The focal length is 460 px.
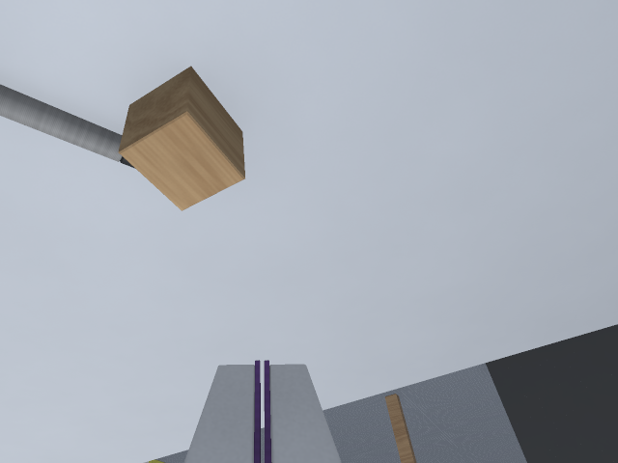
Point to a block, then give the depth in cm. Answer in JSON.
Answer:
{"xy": [183, 141], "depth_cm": 15.8}

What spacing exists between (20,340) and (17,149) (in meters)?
0.165

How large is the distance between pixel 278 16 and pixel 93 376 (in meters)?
0.300

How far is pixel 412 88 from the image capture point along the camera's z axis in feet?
0.633

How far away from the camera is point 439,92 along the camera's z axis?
0.644 feet

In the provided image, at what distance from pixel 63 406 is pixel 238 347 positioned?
17.2 centimetres

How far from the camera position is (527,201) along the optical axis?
25.4 cm

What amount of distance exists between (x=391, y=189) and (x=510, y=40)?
3.18 inches

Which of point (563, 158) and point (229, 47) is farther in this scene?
point (563, 158)

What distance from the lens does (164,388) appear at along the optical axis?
1.207 feet

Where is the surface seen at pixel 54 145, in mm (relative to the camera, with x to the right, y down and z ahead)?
(-108, -37, 187)

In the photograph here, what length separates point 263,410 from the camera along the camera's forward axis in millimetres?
424

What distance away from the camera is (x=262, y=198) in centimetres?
22.7

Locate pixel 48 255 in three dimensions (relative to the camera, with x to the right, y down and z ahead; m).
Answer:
(-0.139, 0.013, 0.236)

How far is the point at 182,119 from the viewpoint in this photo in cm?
15.1

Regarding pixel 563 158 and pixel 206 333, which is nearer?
pixel 563 158

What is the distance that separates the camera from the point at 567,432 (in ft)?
6.283
